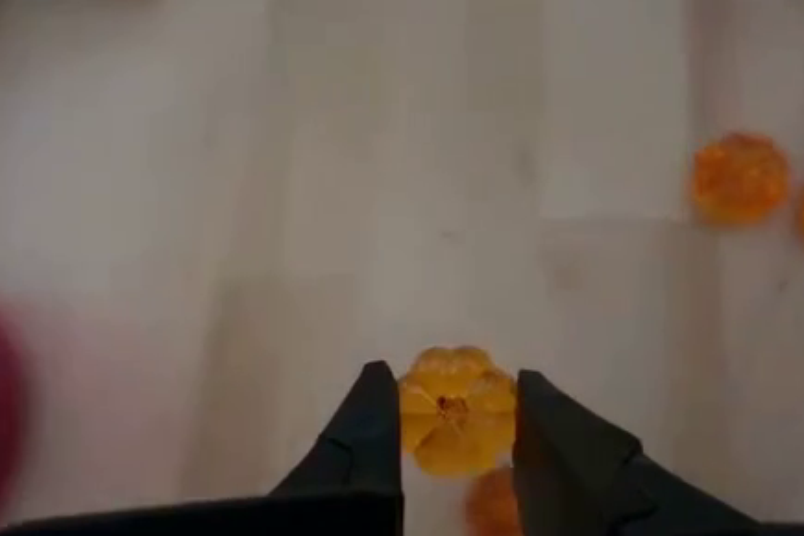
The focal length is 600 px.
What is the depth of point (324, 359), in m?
0.169
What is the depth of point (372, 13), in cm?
20.2
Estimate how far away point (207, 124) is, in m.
0.199
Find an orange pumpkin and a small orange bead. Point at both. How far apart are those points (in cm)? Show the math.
Orange pumpkin: at (459, 400), depth ≈ 10.0 cm
Small orange bead: at (742, 165), depth ≈ 15.6 cm
Offset across the image ≈ 9.2 cm
Depth offset = 15.6 - 10.0 = 5.6 cm
Distance = √(offset across the image² + depth offset²) = √(9.2² + 5.6²) = 10.8 cm
